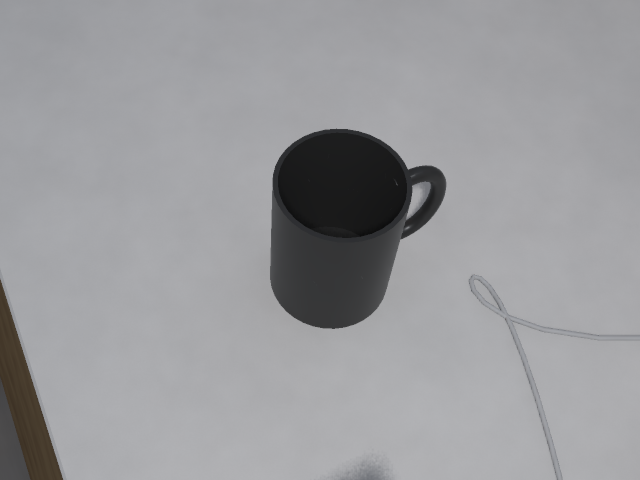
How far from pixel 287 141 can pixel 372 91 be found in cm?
8.4

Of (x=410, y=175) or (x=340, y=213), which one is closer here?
(x=410, y=175)

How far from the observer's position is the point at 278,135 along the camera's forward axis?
0.611 m

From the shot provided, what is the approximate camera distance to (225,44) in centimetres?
65.7

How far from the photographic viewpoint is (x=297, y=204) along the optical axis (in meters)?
0.528

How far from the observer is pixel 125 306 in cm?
52.8

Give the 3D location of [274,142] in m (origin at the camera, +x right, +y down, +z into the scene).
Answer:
(-0.034, -0.072, 0.607)

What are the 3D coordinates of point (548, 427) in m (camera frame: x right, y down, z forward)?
(0.139, 0.114, 0.499)

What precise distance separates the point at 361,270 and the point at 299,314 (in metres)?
0.071

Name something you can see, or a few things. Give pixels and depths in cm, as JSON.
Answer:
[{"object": "mug", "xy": [341, 204], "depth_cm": 54.2}]

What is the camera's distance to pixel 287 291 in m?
0.511

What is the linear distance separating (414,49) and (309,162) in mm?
218

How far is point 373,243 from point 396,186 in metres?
0.054

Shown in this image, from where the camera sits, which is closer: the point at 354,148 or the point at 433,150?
the point at 354,148

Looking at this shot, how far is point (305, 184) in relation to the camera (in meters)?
0.515

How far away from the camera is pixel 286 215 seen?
447 millimetres

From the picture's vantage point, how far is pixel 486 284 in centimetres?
55.0

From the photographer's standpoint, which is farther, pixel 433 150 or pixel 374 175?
pixel 433 150
